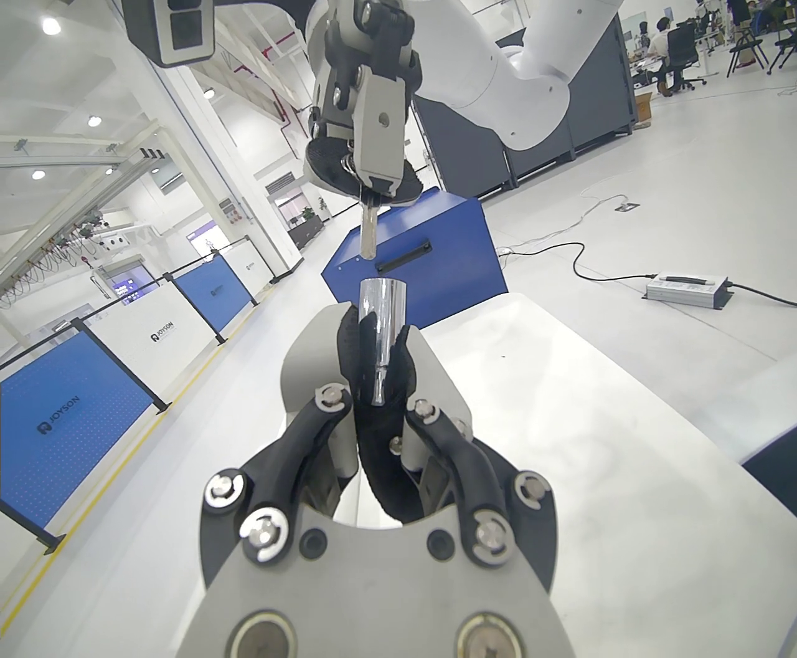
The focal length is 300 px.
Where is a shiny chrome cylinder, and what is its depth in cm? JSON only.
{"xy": [383, 298], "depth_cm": 11.7}
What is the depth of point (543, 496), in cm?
7.1
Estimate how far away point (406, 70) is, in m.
0.136
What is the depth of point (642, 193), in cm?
215.3
